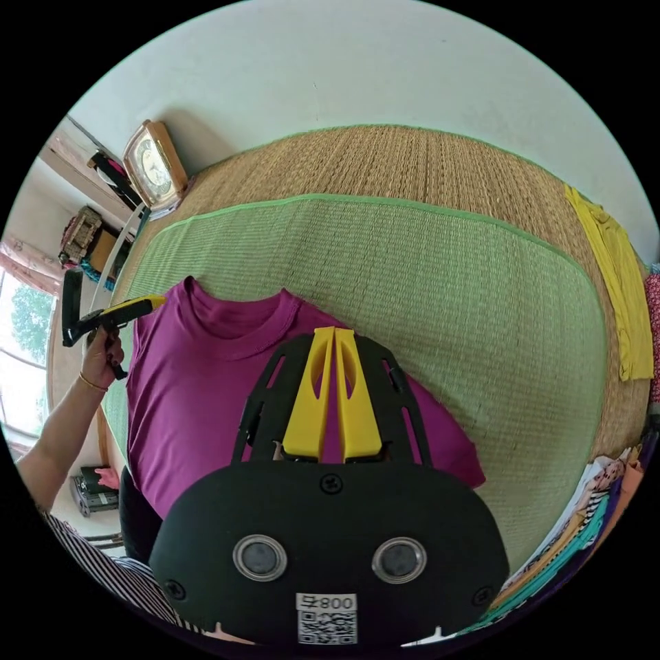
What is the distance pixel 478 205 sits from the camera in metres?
0.193

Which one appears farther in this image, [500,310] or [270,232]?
[270,232]

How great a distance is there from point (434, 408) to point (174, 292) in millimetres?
460

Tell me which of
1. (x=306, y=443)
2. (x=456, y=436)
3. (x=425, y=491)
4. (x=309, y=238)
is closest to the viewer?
(x=425, y=491)

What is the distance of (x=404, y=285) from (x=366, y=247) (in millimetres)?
70

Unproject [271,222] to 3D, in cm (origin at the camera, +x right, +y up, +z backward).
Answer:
(-10.2, 18.8, -28.0)

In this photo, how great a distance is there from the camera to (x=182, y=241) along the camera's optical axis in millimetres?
369

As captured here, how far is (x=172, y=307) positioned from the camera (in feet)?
0.994

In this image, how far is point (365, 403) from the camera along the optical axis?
2.94 inches

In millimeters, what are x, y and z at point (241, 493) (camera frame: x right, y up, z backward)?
(-26, -44, -40)

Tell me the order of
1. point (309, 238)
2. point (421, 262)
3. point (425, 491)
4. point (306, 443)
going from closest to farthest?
point (425, 491) < point (306, 443) < point (421, 262) < point (309, 238)

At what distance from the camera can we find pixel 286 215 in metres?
0.272

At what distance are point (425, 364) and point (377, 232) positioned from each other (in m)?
0.171

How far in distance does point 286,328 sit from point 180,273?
0.334 metres

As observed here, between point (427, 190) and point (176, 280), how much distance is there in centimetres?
51.3

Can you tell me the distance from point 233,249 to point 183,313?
0.481 feet

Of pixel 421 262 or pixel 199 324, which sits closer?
pixel 421 262

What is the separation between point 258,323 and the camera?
234 mm

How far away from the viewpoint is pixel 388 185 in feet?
0.780

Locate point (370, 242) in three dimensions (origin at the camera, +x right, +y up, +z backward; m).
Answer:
(0.046, 0.117, -0.225)

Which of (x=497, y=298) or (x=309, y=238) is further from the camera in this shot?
(x=309, y=238)

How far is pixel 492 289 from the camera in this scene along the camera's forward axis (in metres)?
0.171

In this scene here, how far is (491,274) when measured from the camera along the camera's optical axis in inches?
6.82
